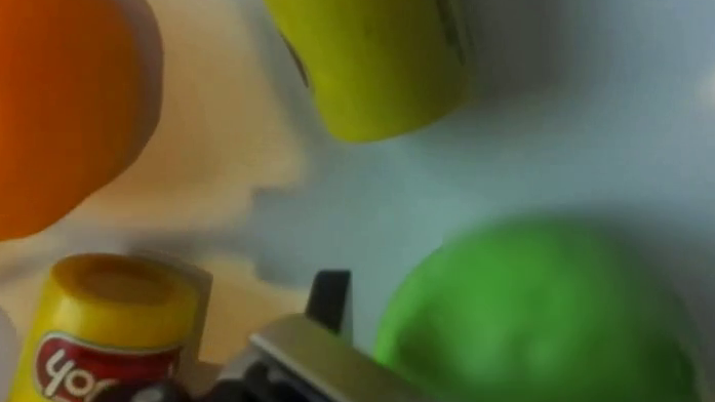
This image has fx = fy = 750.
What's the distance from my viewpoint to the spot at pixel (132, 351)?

~19.3cm

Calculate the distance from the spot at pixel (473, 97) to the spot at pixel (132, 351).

~10.7cm

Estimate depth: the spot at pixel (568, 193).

~19.9cm

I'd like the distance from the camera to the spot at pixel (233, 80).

~20.1cm

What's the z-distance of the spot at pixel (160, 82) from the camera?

~20.4cm

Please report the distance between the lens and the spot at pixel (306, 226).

~21.3cm

